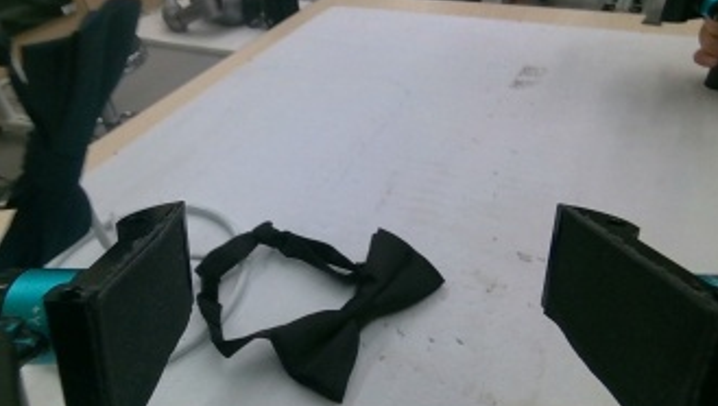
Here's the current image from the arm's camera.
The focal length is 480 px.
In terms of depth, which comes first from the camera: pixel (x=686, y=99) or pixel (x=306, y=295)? I'd say pixel (x=306, y=295).
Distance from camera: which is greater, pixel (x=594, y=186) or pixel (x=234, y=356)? I'd go with pixel (x=594, y=186).
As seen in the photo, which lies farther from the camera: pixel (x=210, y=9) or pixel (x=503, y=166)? Pixel (x=210, y=9) is deeper.
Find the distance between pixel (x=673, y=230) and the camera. Somewhere near 30.2 centimetres.
